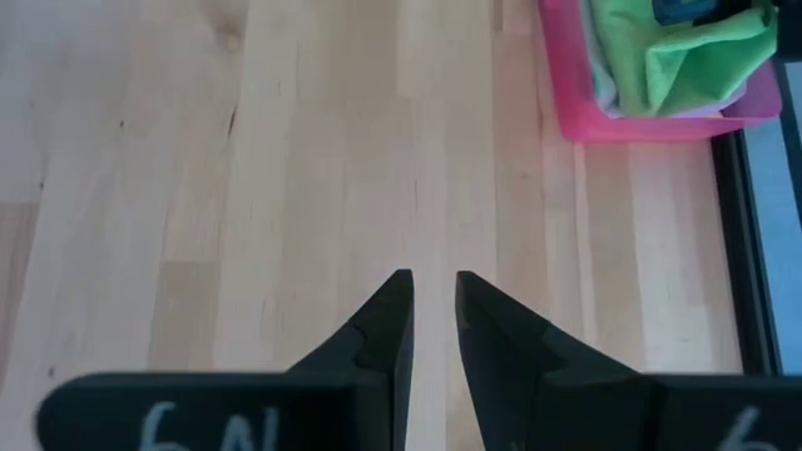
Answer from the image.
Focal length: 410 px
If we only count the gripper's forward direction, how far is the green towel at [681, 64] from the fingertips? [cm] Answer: 27.8cm ahead.
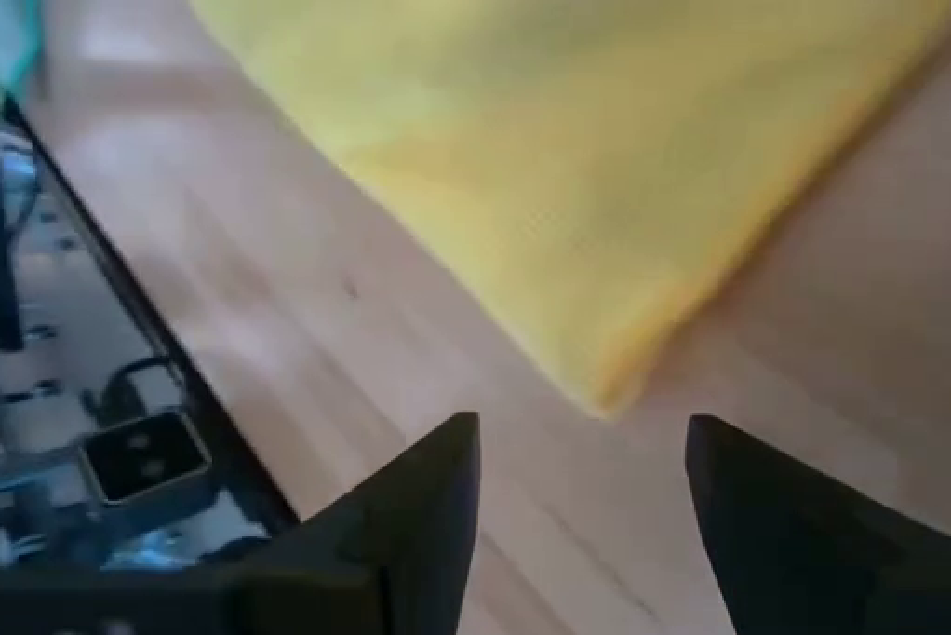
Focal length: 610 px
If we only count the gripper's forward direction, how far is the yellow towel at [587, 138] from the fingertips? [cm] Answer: 3.5cm ahead.
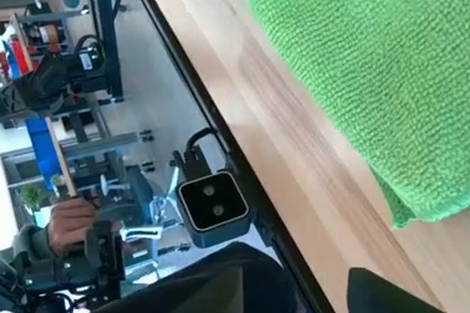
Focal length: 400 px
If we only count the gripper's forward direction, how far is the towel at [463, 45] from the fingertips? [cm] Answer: 3.9cm ahead.
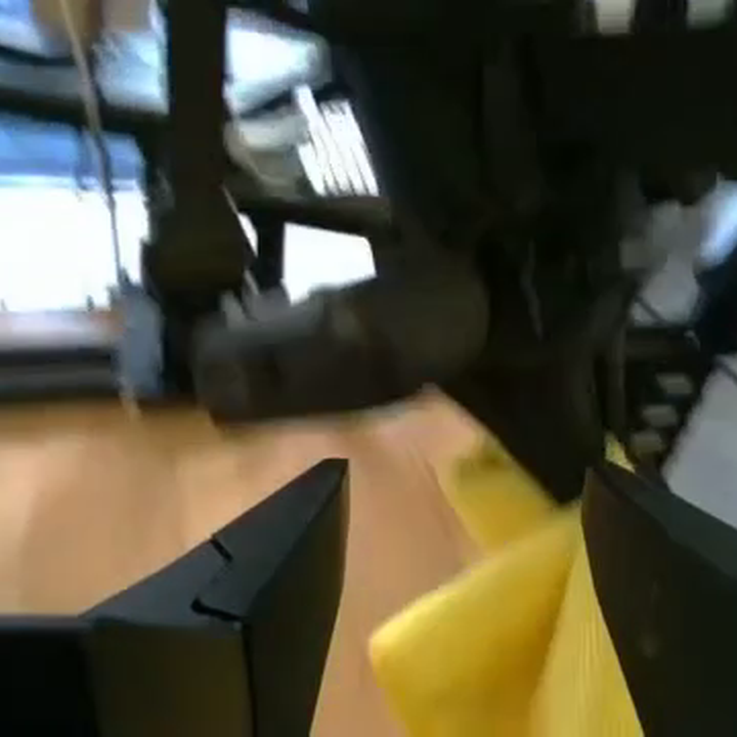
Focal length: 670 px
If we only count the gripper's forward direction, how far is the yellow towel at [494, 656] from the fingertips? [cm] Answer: 5.1cm ahead.
